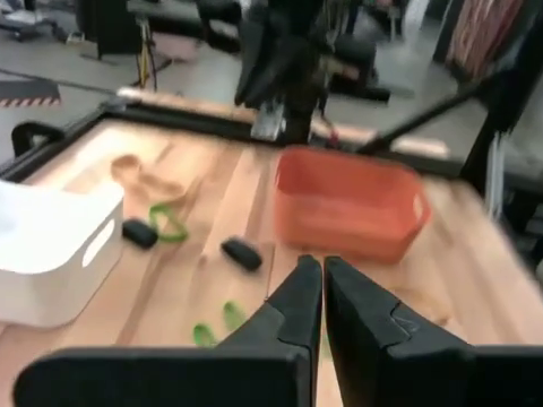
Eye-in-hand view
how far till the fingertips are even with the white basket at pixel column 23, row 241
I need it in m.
0.270 meters.
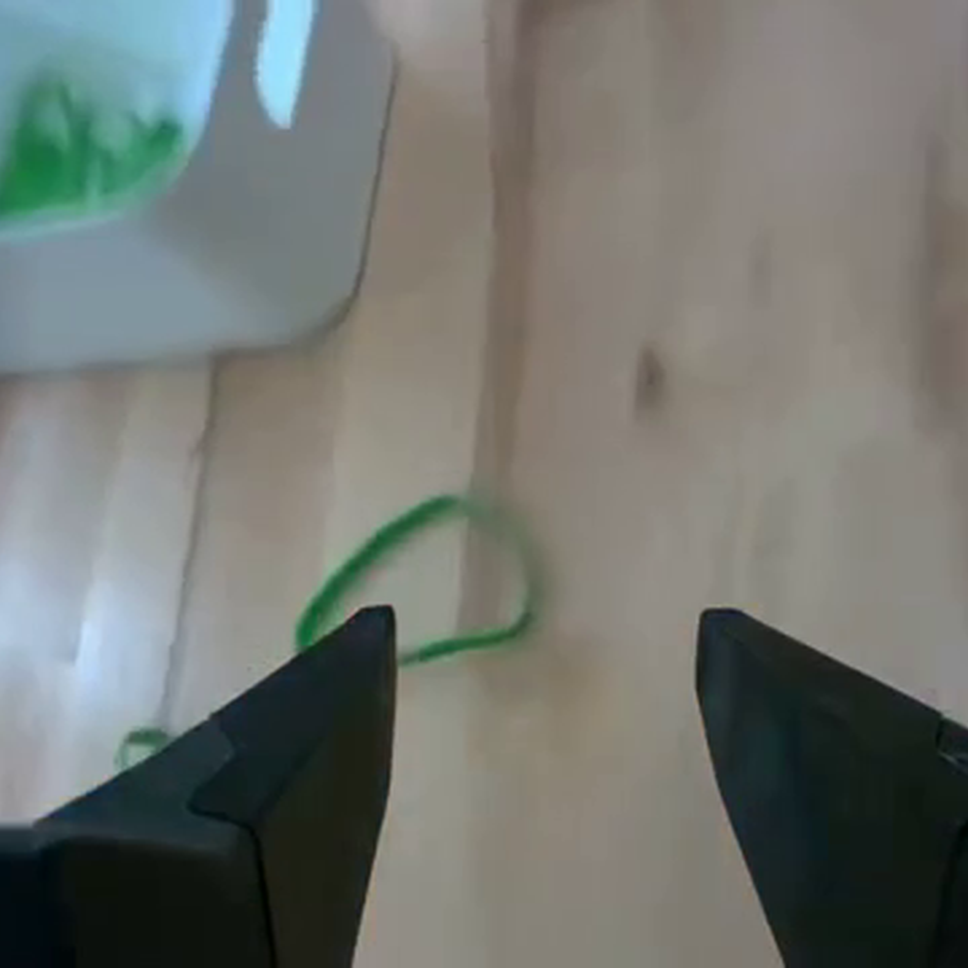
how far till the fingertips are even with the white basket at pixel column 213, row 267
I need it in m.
0.143 meters.
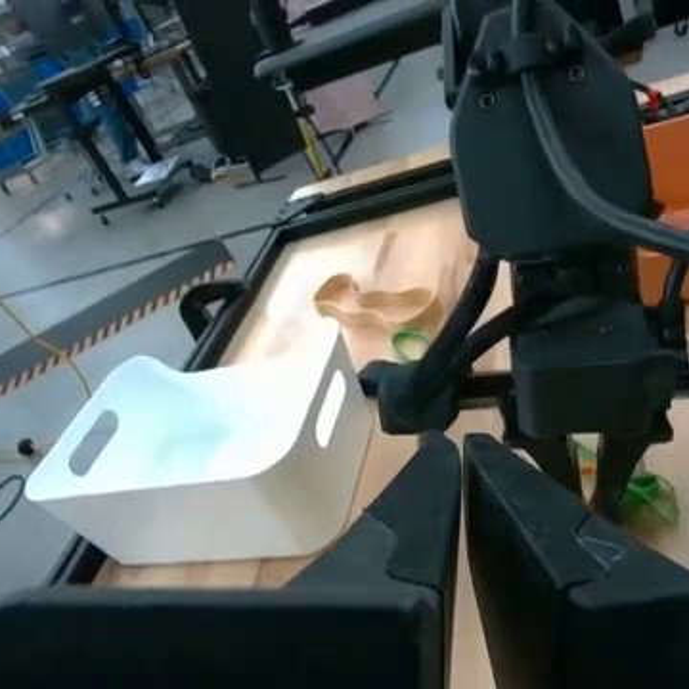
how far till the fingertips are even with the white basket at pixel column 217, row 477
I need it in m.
0.185 meters.
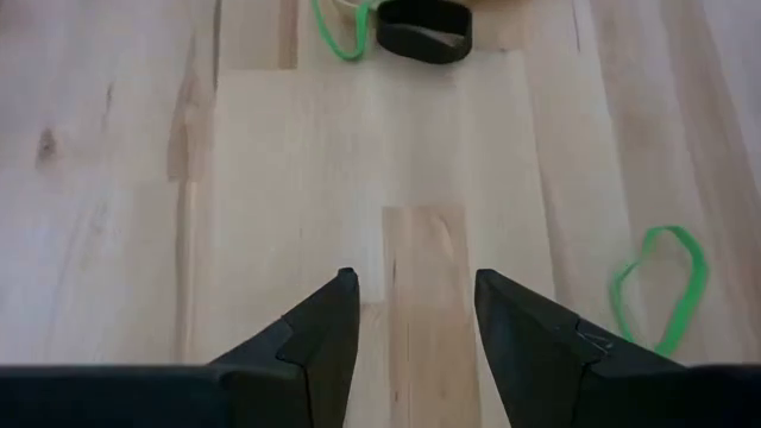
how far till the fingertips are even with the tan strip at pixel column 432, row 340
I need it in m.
0.059 meters.
